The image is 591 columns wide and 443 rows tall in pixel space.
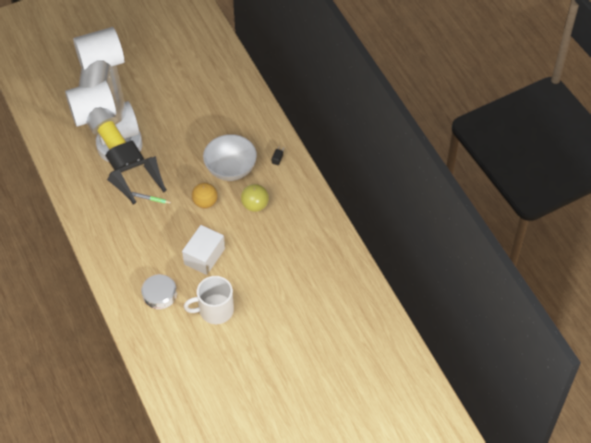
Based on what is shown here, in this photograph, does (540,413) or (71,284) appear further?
(71,284)

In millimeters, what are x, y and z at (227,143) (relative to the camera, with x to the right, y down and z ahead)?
(-181, -208, 3283)

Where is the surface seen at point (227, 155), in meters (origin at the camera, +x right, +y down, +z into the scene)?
(-0.182, -0.177, 3.291)

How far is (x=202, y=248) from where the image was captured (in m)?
3.06

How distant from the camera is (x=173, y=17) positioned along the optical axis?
3579mm

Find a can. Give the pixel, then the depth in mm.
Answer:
(159, 292), 3021 mm

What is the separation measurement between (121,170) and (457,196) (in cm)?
80.6

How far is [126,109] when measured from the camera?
3200 mm

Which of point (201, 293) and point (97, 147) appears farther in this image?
point (97, 147)

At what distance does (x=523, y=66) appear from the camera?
464.6 cm

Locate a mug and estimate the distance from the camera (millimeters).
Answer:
(213, 300), 3044 millimeters

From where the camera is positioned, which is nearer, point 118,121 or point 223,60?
point 118,121

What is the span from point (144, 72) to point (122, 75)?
62 mm

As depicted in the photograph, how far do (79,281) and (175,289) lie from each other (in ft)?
3.84

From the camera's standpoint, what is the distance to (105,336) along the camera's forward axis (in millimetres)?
4005

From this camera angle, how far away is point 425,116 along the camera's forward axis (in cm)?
451.2

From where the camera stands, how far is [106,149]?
10.724 ft

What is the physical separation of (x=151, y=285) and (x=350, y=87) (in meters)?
0.76

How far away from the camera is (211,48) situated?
3513mm
